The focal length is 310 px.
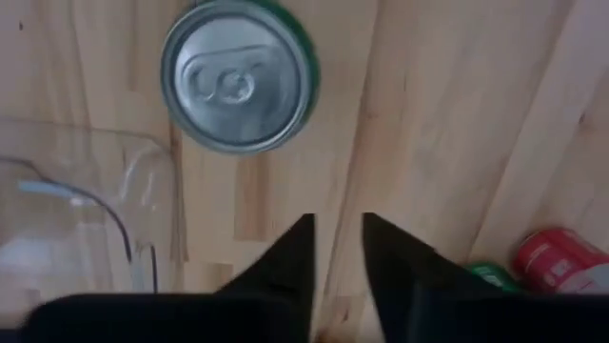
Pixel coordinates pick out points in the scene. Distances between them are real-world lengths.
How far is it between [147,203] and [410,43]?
0.816 ft

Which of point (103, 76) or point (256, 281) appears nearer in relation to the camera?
point (256, 281)

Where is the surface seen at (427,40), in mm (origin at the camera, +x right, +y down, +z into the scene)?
(89, -98, 224)

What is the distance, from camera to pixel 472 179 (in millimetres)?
270

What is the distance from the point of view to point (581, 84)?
0.242m

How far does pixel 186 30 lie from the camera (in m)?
0.106

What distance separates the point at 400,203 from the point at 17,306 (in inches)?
15.05

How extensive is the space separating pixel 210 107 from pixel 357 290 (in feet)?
0.846

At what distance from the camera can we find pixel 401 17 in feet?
0.714

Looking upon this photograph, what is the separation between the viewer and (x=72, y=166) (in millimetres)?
248

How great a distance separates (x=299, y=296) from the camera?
2.38 inches

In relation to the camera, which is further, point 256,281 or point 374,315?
point 374,315

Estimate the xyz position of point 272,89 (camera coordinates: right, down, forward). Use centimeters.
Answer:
(-1.3, -3.2, 11.5)

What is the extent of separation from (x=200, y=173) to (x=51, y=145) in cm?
11.6

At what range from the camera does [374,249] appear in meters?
0.087

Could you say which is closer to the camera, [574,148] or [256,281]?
[256,281]

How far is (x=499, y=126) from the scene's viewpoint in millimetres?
252

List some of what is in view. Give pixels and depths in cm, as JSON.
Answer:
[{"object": "green can", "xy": [239, 76], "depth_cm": 11.3}]
